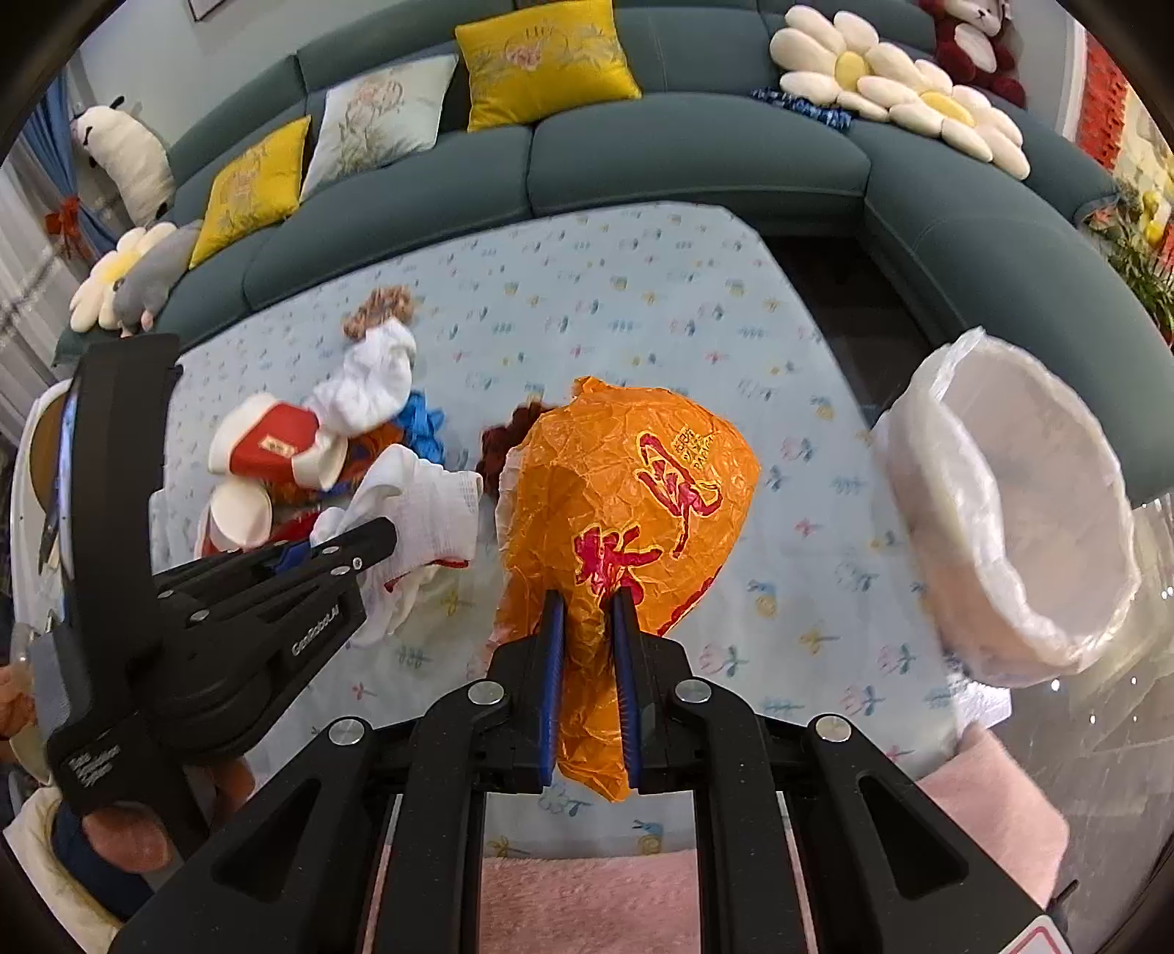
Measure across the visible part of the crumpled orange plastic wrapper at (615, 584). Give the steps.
Physical span ~ 6.0 cm
Edges: (506, 538), (686, 615)
Span in the image = sqrt((686 - 506)**2 + (615 - 538)**2) = 196 px
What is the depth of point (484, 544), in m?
0.257
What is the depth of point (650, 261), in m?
0.367
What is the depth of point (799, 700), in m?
0.190
